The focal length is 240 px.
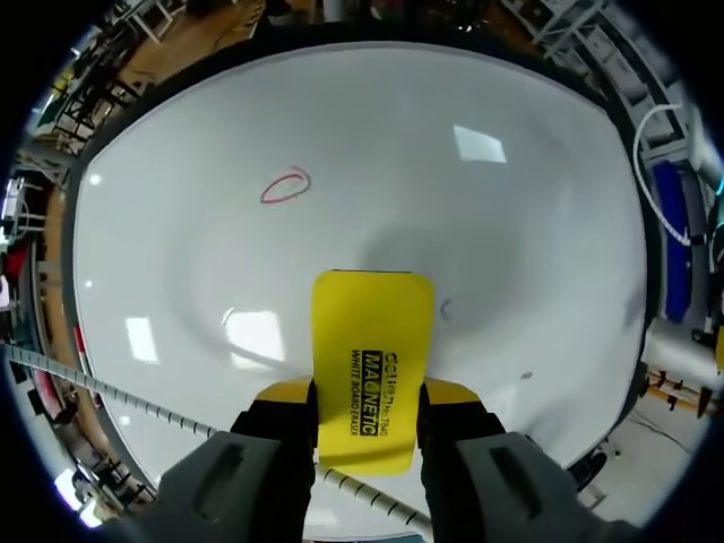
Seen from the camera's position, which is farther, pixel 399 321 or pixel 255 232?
pixel 255 232

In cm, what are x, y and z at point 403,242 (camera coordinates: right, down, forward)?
(2.4, -2.3, 15.8)

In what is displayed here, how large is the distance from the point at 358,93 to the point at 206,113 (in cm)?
14.3

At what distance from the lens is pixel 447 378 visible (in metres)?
0.164

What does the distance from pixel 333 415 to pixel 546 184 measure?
24.1 centimetres

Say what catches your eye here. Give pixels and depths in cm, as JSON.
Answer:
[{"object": "eraser", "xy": [371, 367], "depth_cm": 8.5}]

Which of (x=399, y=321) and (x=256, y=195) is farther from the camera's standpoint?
(x=256, y=195)

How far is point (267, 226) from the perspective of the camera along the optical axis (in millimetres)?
153

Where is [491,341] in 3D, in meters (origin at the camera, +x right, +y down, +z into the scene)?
(0.097, 0.050, 0.165)

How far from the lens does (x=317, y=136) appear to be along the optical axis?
0.498 feet

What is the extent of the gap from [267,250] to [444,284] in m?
0.125

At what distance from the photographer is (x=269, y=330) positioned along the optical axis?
156 mm

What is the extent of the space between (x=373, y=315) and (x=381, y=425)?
4.9 centimetres

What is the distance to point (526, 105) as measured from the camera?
0.515 feet

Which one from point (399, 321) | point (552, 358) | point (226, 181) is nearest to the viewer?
point (399, 321)

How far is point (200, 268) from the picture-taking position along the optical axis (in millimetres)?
151

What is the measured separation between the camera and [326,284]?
8.7 centimetres

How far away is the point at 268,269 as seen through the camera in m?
0.154
